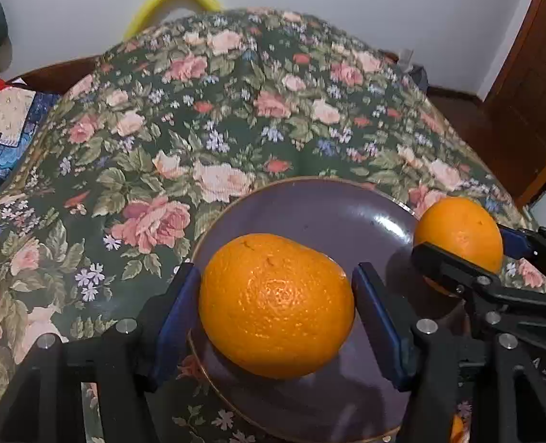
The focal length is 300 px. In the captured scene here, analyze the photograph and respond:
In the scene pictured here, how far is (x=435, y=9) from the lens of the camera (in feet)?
3.757

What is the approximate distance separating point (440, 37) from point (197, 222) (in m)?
1.893

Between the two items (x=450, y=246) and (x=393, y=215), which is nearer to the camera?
(x=450, y=246)

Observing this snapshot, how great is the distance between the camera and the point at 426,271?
143 millimetres

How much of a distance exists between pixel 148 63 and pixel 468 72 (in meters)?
2.156

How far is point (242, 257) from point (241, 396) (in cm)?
9.0

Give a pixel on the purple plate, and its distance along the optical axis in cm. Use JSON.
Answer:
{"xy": [315, 214], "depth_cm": 22.6}

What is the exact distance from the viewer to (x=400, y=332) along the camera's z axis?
0.073m

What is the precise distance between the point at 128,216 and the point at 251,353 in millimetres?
166

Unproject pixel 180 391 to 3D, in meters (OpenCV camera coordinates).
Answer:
(-0.053, 0.099, 0.143)

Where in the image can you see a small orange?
(457, 434)

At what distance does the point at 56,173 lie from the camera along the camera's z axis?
276mm

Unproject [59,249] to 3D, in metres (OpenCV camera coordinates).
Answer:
(-0.153, 0.024, 0.170)

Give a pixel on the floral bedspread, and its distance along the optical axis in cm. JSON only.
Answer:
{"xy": [229, 114], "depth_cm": 31.9}

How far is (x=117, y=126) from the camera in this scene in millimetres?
312

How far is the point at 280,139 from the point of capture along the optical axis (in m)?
0.306

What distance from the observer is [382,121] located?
350mm

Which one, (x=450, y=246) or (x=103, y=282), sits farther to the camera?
(x=103, y=282)

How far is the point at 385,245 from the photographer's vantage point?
218mm

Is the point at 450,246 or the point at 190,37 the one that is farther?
the point at 190,37
